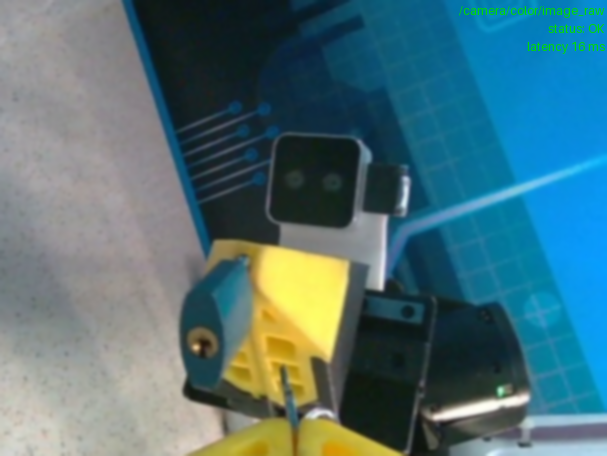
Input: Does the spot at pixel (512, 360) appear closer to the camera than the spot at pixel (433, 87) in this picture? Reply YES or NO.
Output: YES
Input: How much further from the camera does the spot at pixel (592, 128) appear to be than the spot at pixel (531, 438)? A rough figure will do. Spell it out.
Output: thirty-seven centimetres
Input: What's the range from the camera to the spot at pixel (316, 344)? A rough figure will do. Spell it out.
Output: seventeen centimetres
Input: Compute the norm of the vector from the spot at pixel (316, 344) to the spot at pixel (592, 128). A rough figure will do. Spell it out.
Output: sixty-seven centimetres
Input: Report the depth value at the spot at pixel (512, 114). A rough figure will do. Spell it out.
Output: seventy-three centimetres
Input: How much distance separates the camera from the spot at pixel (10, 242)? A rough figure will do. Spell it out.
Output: thirty-six centimetres
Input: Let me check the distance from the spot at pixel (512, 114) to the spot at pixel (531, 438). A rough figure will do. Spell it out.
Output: fifty centimetres
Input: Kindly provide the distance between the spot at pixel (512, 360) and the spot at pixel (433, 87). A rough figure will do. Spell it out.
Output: fifty-three centimetres
